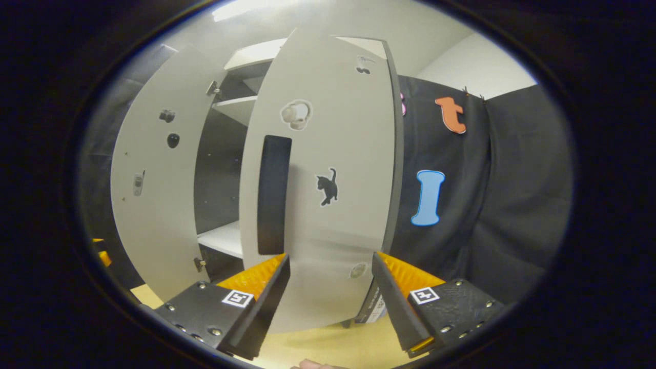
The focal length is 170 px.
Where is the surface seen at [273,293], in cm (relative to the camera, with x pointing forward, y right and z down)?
(8.7, -3.8, 8.2)

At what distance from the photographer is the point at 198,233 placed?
356 millimetres

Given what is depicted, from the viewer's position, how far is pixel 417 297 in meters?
0.060

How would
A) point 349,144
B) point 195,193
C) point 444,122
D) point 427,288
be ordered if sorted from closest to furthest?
point 427,288, point 349,144, point 195,193, point 444,122

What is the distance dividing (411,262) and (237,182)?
952 mm

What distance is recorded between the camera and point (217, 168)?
448mm

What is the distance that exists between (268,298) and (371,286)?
29.1cm

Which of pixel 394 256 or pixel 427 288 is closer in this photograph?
pixel 427 288

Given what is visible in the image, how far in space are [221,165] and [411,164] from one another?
0.782 m

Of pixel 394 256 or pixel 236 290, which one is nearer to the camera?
pixel 236 290

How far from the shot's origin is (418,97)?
2.197 ft

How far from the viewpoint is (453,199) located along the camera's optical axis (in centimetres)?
65.7

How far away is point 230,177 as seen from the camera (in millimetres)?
533

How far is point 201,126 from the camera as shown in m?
0.314

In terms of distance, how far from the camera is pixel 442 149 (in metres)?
0.658

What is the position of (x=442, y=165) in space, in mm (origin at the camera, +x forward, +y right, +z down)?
(662, 556, -129)

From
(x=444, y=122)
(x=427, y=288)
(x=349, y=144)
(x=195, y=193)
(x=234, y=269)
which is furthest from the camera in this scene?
(x=444, y=122)

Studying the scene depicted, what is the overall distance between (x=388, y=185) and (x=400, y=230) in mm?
554

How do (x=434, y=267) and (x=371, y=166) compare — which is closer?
(x=371, y=166)

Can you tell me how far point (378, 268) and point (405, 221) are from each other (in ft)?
2.213

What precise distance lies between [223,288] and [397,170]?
12.07 inches

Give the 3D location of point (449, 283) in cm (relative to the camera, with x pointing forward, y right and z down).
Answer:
(6.5, 7.6, 6.8)

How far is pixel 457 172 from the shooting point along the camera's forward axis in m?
0.644
